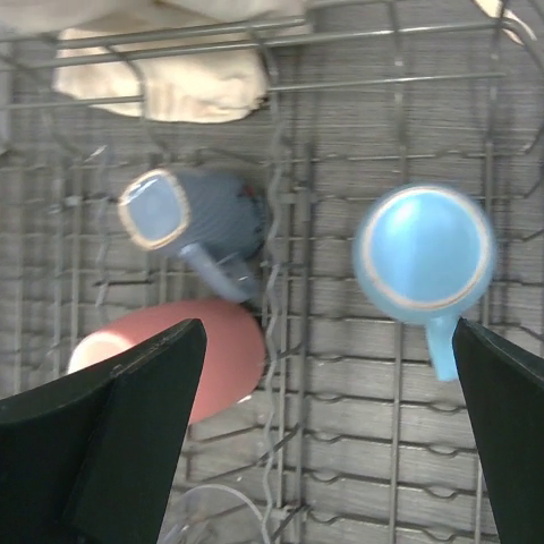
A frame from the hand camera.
To give the light blue ceramic mug at pixel <424, 246> more sideways clearance from the grey-blue mug at pixel <200, 215>, which way should the light blue ceramic mug at pixel <424, 246> be slid in the image, right or left?
Right
Would a left-to-right scan of this photo reach the salmon-pink mug at pixel <235, 345> before the light blue ceramic mug at pixel <424, 246>?
Yes
Shifting the gripper to the camera's left: is that moving closer to the grey-blue mug at pixel <200, 215>?
Yes
